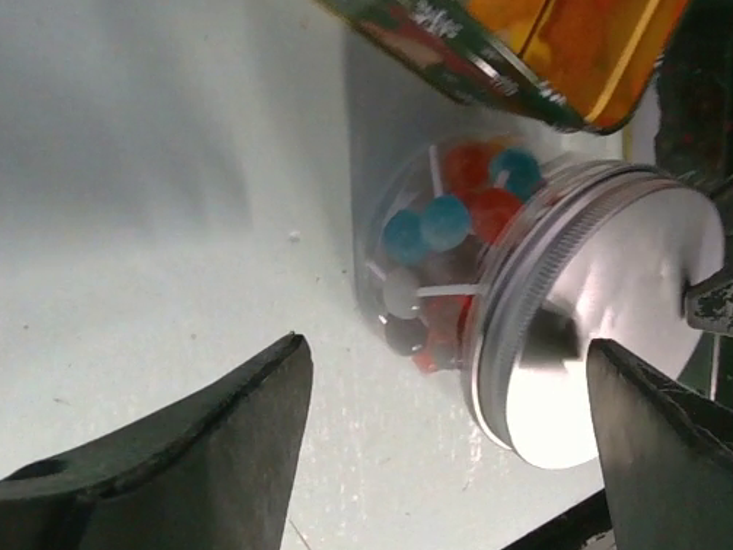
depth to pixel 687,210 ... 5.8 in.
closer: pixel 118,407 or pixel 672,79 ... Pixel 118,407.
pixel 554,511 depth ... 11.7 in.
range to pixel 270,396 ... 4.8 in.
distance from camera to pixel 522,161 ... 6.6 in.
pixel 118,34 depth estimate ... 5.5 in.
